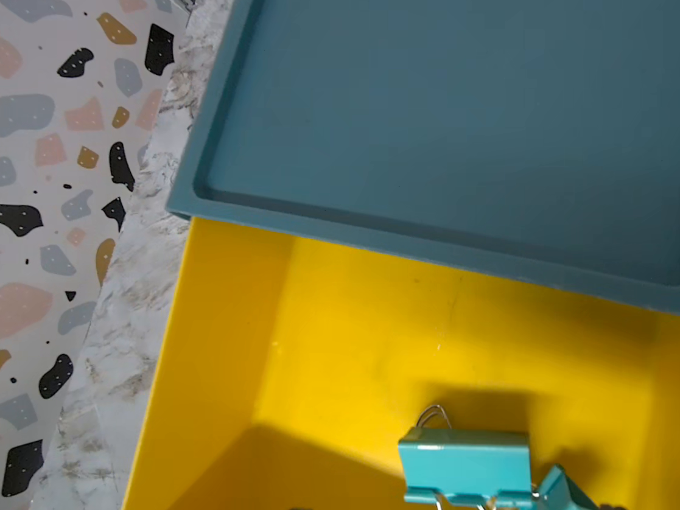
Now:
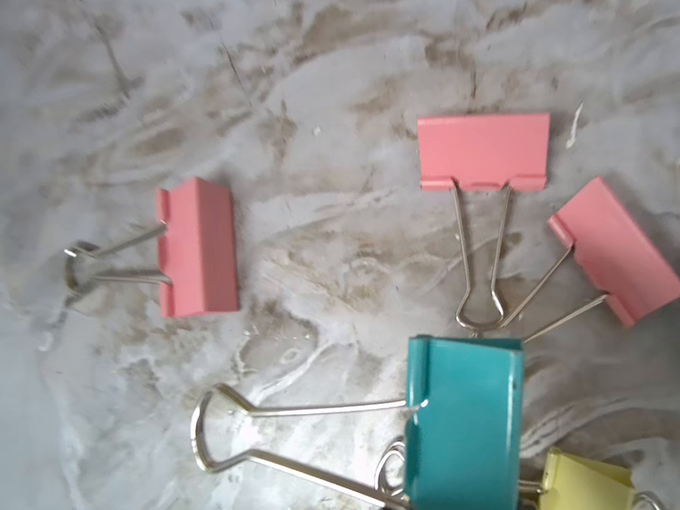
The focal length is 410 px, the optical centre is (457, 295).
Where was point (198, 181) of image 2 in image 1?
out of view
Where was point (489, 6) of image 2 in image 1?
hidden
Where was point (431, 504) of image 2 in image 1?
moved
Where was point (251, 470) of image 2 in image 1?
out of view
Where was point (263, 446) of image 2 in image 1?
out of view
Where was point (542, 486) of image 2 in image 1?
out of view
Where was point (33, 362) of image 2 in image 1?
out of view
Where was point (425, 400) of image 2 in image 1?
out of view
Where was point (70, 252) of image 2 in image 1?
out of view
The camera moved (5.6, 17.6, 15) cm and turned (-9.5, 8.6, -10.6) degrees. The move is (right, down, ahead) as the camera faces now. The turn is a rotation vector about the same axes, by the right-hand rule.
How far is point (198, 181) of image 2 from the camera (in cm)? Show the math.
In image 1: out of view, so can't triangulate
Depth ≈ 16.2 cm
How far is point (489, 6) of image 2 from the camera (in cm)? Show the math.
In image 1: hidden, so can't triangulate
Depth ≈ 17.5 cm
